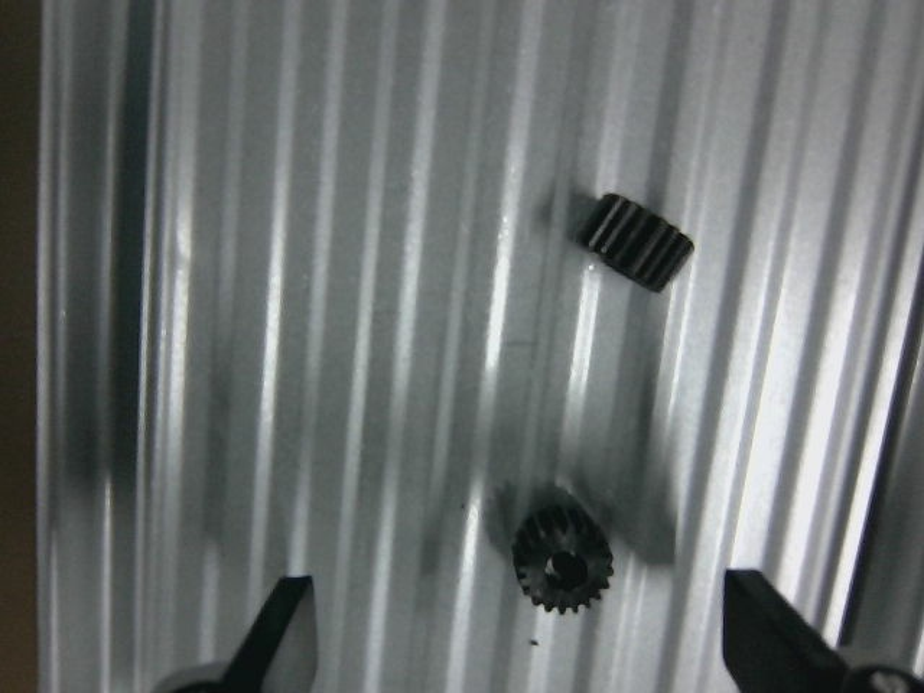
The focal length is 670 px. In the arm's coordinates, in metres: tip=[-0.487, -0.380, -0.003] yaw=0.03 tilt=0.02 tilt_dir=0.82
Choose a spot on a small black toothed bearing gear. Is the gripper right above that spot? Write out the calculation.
Small black toothed bearing gear: pixel (563, 556)
Going straight down, the gripper lands at: (514, 588)
Error right in the image ≈ 0.010 m
Error up in the image ≈ 0.013 m
Image right, in the arm's axes = (cos(yaw), sin(yaw)) = (cos(0.03), sin(0.03)) = (1.000, 0.030)
Image up, in the arm's axes = (-sin(yaw), cos(yaw)) = (-0.030, 1.000)
Move = error right * image right + error up * image up = 0.010 * (1.000, 0.030) + 0.013 * (-0.030, 1.000) = (0.010, 0.013) m
New position = tip + move = (-0.487, -0.380) + (0.010, 0.013) = (-0.477, -0.367) m
Distance to move = sqrt(0.010^2 + 0.013^2) = 0.016 m
Lined up (within 0.02 m)? 0.016 < 0.02, so yes
